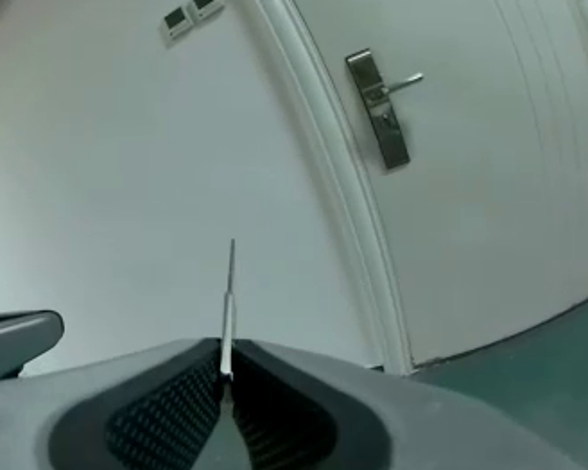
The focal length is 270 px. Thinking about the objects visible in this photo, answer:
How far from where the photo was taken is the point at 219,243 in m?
0.869

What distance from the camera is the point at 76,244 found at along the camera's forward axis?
3.026 feet

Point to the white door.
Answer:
[499,67]

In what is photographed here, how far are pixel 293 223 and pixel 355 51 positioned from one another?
20.40 inches

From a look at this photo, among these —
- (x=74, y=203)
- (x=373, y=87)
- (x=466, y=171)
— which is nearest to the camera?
(x=373, y=87)

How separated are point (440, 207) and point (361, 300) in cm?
38.1

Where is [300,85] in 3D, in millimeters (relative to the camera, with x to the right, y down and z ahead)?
(30, -397, 670)

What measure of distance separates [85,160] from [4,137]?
566mm

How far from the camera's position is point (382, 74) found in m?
0.660

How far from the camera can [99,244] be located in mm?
911

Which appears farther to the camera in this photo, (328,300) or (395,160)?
(328,300)

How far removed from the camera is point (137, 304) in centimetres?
100.5

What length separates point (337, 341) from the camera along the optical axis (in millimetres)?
995

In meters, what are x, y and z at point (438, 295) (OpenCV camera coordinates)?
(0.486, 0.204, 0.902)

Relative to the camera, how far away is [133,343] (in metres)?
1.103

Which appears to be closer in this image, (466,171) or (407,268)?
(466,171)

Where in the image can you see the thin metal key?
(228,304)

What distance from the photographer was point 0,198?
0.867 meters

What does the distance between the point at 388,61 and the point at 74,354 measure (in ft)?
6.516
